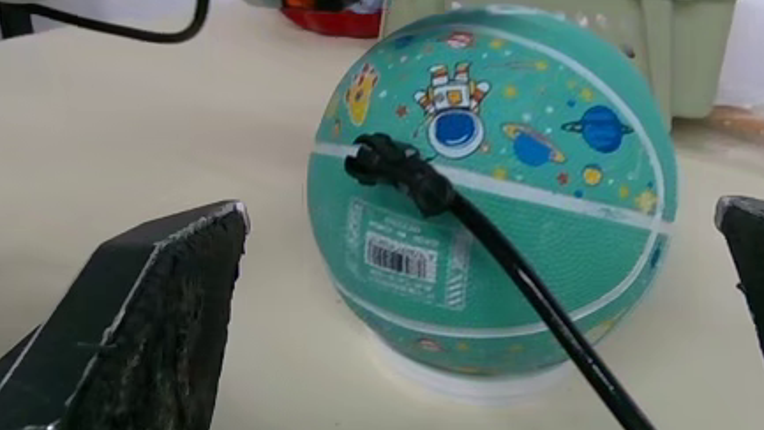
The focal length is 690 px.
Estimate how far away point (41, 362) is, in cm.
6.0
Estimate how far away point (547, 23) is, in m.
0.300
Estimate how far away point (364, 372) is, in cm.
32.2
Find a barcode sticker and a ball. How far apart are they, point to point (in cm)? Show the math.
Barcode sticker: pixel (410, 261), depth ≈ 27.1 cm
Ball: pixel (535, 117), depth ≈ 26.7 cm
Difference across the image ≈ 7.4 cm
Depth difference = 27.1 − 26.7 = 0.4 cm
Total distance = √(difference across the image² + depth difference²) = √(7.4² + 0.4²) = 7.4 cm
